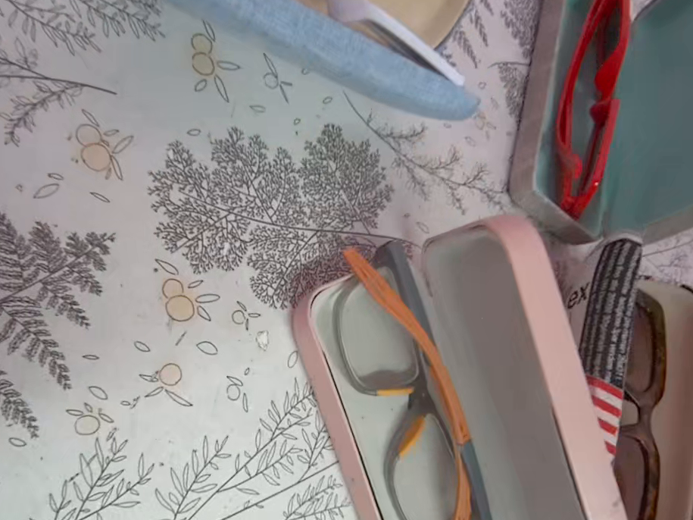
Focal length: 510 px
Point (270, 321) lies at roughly 8.3 inches from the camera.
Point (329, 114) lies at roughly 9.8 inches from the camera.
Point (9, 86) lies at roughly 6.7 inches from the camera.
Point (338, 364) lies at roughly 8.7 inches from the camera.
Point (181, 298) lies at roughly 7.5 inches from the camera.
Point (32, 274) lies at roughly 6.4 inches from the camera.
